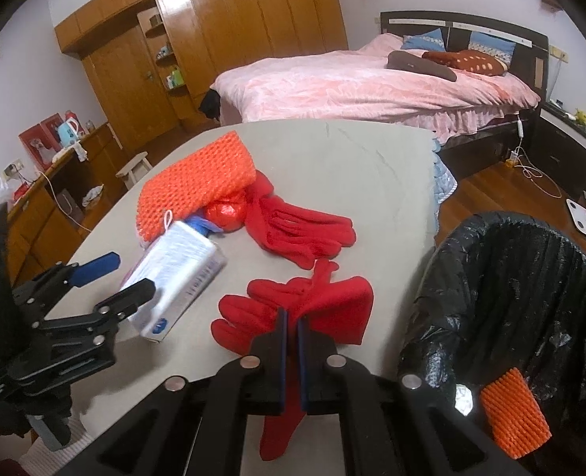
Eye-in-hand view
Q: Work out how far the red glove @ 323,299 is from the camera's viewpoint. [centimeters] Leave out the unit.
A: 11.6
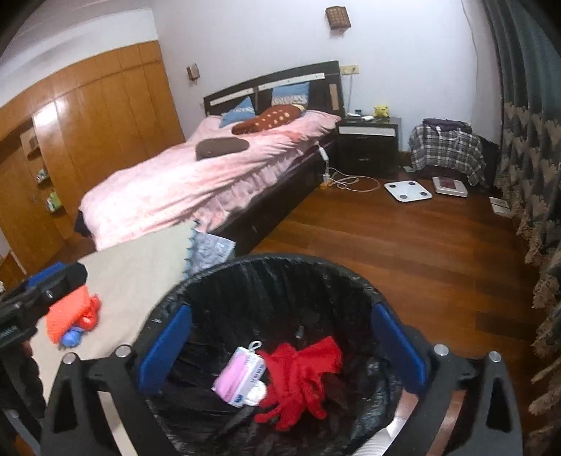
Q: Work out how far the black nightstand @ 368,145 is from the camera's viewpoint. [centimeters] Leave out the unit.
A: 157.8
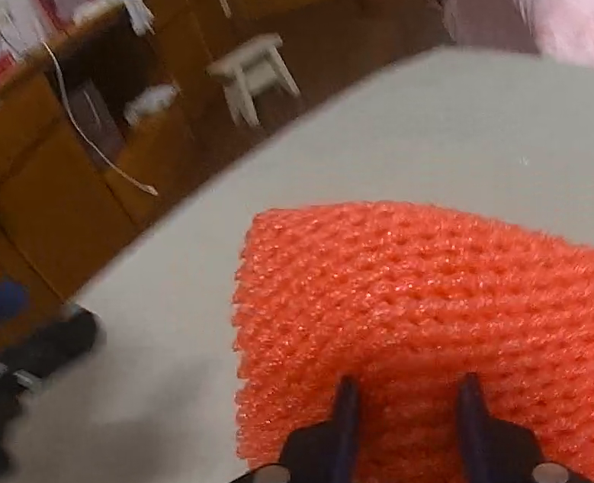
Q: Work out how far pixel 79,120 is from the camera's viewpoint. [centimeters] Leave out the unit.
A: 120.9
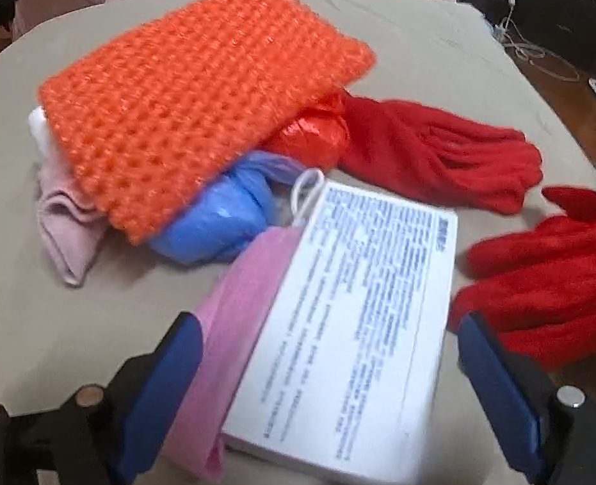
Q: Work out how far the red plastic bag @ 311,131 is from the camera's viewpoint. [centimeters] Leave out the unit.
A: 17.1
